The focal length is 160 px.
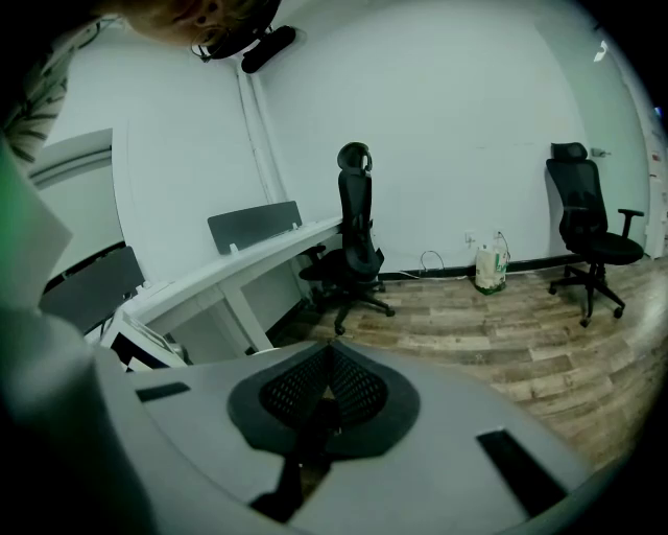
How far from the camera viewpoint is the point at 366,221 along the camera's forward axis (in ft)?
3.62

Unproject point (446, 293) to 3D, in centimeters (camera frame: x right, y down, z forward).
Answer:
(92.4, 22.7, 108.9)

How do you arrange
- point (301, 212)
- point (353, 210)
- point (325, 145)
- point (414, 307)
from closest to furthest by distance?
point (353, 210)
point (414, 307)
point (325, 145)
point (301, 212)

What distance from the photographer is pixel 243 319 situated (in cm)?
41.5

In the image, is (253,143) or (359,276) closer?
(359,276)

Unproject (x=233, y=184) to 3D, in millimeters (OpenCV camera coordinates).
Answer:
(-734, -606, 1004)

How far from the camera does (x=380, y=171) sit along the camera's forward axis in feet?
3.80

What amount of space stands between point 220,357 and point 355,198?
132.0 cm

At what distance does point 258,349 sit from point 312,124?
171.4 cm

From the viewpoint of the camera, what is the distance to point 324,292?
1667 mm

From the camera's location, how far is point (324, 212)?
58.71 inches

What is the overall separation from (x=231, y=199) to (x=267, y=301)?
2.749 feet

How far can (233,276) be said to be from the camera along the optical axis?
1.295ft

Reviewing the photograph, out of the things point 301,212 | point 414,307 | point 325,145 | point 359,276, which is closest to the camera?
point 359,276

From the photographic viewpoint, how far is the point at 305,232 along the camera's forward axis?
646 mm

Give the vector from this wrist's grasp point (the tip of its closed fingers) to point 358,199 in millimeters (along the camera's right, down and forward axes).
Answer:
(176, -454, 808)

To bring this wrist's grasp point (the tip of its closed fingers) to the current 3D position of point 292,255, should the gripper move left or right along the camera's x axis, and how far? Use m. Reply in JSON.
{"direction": "left", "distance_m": 0.140}

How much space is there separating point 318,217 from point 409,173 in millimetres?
910

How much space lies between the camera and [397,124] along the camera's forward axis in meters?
0.94

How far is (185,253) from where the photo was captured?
2.365 feet

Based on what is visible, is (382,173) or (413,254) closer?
(382,173)

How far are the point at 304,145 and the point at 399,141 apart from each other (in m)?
0.85

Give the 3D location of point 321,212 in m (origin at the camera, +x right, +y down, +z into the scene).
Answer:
(-0.086, -0.510, 1.498)

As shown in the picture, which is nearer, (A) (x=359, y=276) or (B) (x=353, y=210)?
(B) (x=353, y=210)

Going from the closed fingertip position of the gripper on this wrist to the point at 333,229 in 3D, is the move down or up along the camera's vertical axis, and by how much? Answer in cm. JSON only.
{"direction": "up", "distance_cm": 24.1}

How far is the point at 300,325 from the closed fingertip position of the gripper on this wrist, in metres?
1.30

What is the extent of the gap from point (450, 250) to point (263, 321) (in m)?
1.67
